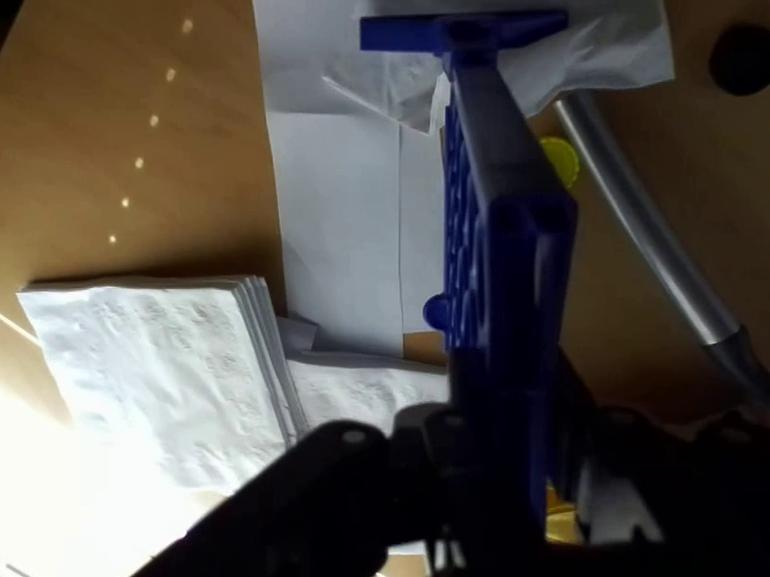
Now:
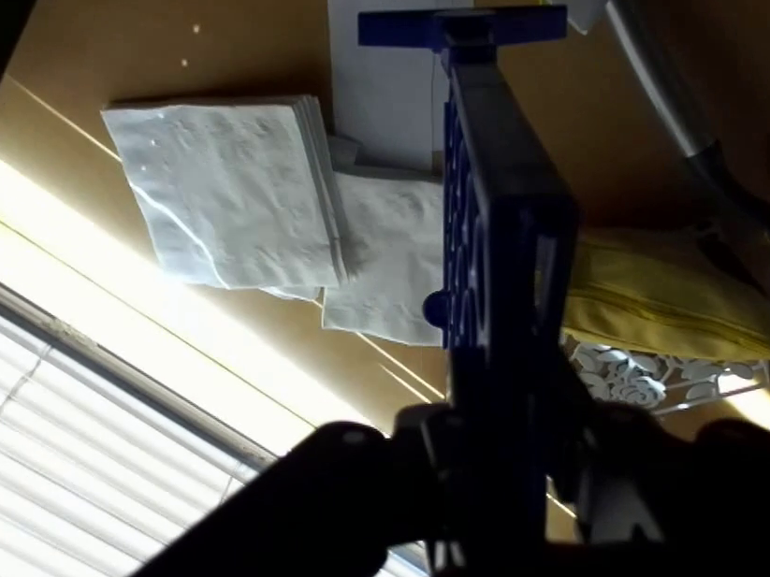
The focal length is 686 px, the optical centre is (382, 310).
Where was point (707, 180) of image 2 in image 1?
[732, 371]
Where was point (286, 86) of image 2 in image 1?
[227, 265]
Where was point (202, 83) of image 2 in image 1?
[132, 262]
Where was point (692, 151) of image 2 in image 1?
[713, 338]
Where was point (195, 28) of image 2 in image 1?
[123, 202]
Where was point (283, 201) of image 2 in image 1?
[228, 393]
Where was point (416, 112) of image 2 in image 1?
[381, 291]
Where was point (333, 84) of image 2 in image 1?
[284, 260]
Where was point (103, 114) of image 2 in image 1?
[20, 296]
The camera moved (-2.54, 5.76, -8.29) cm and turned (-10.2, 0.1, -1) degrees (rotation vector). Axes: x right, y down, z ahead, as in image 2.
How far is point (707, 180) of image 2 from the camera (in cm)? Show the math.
Match in image 1: (732, 371)
Lens distortion: small
With the camera's turn undone = (732, 371) rotated by (10.2, -0.1, 1) degrees = (730, 255)
Disparity in y = 255 - 180 = 75 px
Pixels from centre = 255 - 310 = -55 px
Depth = (focal length × move down - pixels from centre × move ahead) / disparity = (686 × 5.76 - (-55) × (-8.29)) / 75 = (3951.36 - 455.95) / 75 = 3495.41 / 75 = 46.6 cm
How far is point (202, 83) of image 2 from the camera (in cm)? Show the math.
Match in image 1: (132, 262)
Lens distortion: small
With the camera's turn undone = (132, 262) rotated by (10.2, -0.1, 1) degrees = (125, 132)
Disparity in x = 125 - 202 = -77 px
Pixels from centre = 125 - 382 = -257 px
Depth = (focal length × move right - pixels from centre × move ahead) / disparity = (686 × (-2.54) - (-257) × (-8.29)) / (-77) = (-1742.44 - 2130.53) / (-77) = -3872.97 / (-77) = 50.3 cm
